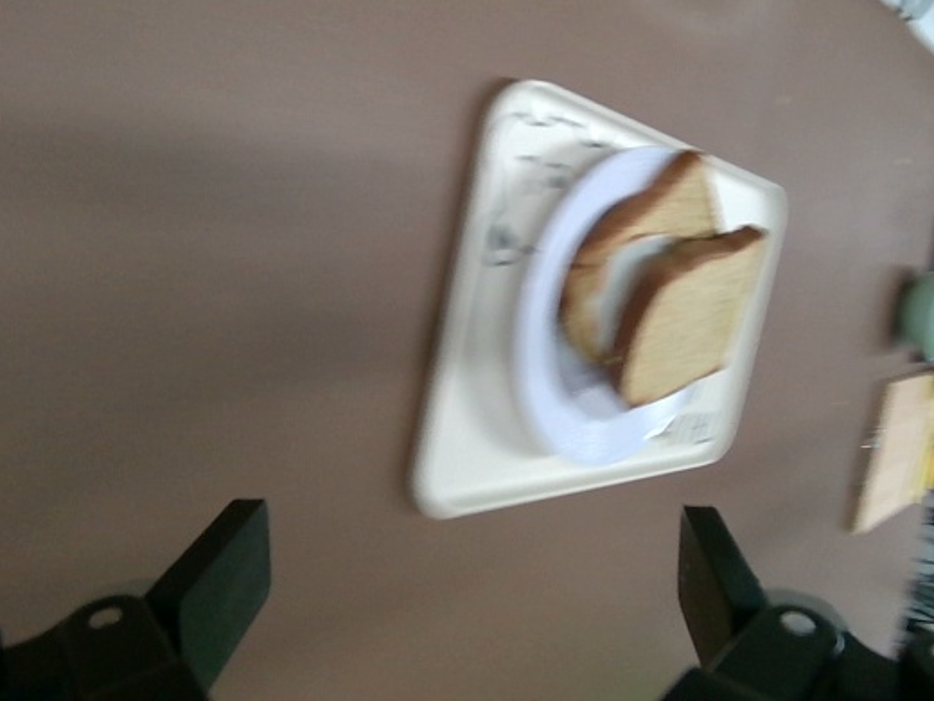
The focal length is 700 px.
- Would moving the gripper 50cm in its pointing direction leave it still before the tray at x=480, y=462? True or false?
- False
- What lateral offset do the fingertips have to make up to be aligned with the plate at x=579, y=421? Use a full sentence.
- The side offset from the fingertips to the plate at x=579, y=421 works out to 5.3cm right.
- What's the distance from my viewpoint to the slice at x=683, y=313? Use a full sentence.
- The camera's distance to the slice at x=683, y=313 comes out to 45.8cm.
- In the wrist camera, up or down from the end effector centerline, how far is the slice at x=683, y=313? Use a full sentence.
- In the gripper frame, the vertical correction needed to align with the slice at x=683, y=313 is 1.2cm up.
- How far is it, along the gripper's heading, from the fingertips to the plate at x=579, y=421? Use a full sentence.
- Only counting the approach direction, the plate at x=579, y=421 is forward of the fingertip plane by 33.8cm.
